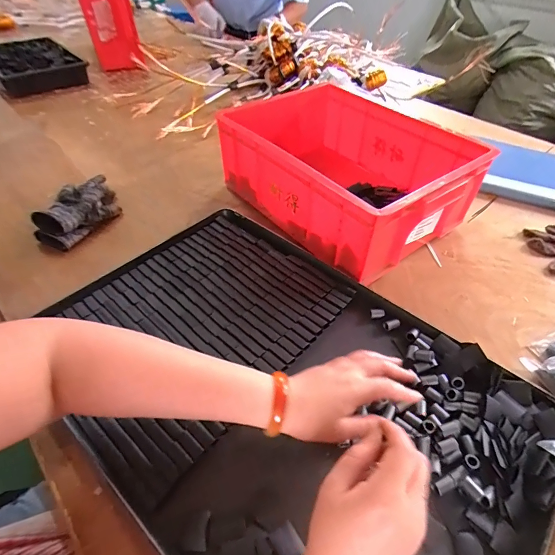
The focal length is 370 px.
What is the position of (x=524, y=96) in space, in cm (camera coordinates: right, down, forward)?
(136.8, -100.3, 203.6)

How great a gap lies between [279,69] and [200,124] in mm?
403

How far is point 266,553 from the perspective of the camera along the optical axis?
13.18 inches

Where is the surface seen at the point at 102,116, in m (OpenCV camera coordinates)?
(-0.467, -0.428, 0.978)

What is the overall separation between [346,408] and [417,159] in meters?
0.549

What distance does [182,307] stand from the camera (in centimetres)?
52.4

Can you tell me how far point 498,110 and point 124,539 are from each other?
2522 mm

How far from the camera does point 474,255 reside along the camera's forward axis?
0.639 metres

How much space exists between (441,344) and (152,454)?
372mm

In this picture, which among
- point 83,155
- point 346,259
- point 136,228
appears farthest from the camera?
point 83,155

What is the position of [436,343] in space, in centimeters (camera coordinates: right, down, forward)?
(21.0, 8.7, 48.4)

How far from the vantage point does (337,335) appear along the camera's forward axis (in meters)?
0.516

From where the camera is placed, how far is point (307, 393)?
354 mm

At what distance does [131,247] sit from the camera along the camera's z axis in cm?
63.9

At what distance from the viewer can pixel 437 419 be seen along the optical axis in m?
0.413

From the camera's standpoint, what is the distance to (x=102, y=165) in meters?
0.856

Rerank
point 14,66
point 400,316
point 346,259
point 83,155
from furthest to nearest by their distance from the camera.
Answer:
1. point 14,66
2. point 83,155
3. point 346,259
4. point 400,316

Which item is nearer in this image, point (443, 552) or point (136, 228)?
point (443, 552)

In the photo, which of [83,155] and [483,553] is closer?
[483,553]

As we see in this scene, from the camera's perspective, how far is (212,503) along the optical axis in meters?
0.365

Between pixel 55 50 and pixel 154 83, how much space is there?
0.308m

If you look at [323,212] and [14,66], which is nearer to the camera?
[323,212]

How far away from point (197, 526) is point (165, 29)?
2074 mm
